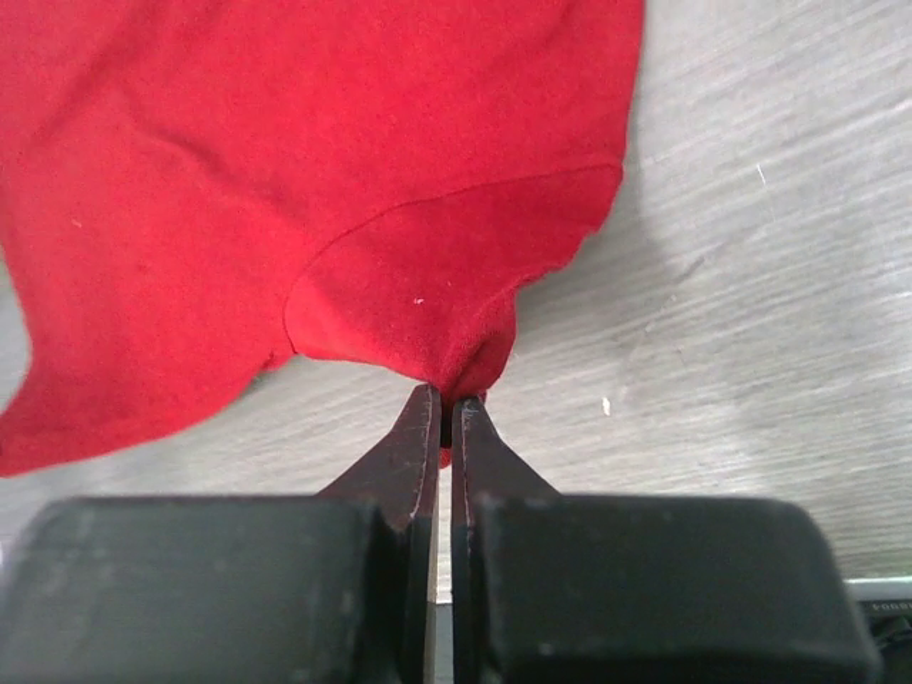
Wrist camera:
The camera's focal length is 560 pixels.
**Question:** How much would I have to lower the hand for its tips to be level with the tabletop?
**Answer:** To bring its tips level with the tabletop, the hand must descend 5.9 inches.

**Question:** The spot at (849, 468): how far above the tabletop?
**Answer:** Relative to the tabletop, the height of the spot at (849, 468) is 0.0 inches.

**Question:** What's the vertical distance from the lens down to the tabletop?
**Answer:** The lens's height over the tabletop is 10.9 inches.

